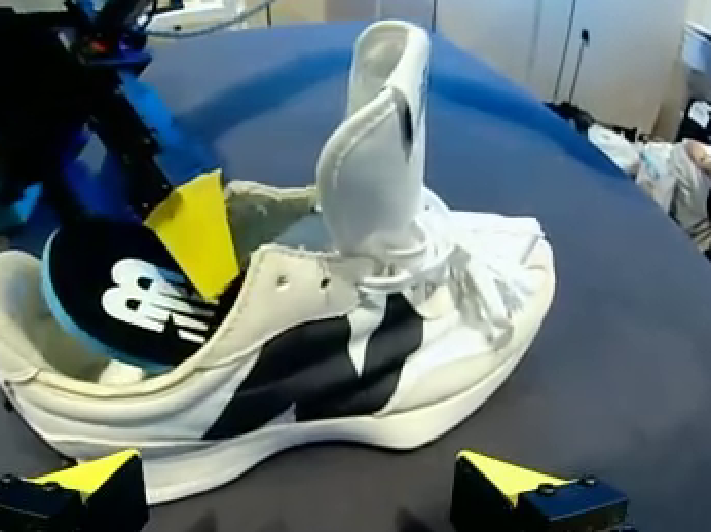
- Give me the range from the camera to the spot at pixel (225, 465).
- 169 mm
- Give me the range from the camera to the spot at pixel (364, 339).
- 162 mm
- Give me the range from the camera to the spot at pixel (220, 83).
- 561 mm
